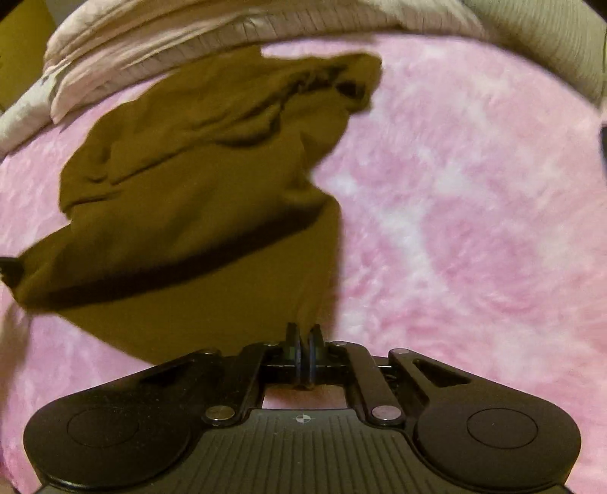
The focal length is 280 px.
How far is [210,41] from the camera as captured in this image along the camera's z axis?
41.0 cm

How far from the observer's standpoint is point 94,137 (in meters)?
0.325

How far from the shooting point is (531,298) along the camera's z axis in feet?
0.554

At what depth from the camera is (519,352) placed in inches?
6.11

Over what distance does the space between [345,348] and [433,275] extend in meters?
0.130

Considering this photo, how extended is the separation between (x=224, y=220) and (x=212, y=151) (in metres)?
0.102

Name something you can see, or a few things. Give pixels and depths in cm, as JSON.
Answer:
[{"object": "bed", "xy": [474, 198], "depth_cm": 21.0}]

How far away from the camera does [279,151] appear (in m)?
0.213

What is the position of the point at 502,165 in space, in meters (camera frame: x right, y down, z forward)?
(0.202, -0.096, 0.219)

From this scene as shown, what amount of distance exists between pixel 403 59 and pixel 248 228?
34.7cm

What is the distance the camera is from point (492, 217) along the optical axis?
200 mm

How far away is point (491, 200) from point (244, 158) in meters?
0.216

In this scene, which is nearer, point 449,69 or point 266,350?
point 266,350

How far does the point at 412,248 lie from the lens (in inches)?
8.02

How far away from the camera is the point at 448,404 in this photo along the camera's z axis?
57 mm

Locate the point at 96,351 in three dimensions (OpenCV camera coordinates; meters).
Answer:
(-0.176, 0.077, 0.189)

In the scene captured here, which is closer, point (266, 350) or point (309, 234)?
point (266, 350)

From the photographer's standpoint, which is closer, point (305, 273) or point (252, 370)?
point (252, 370)
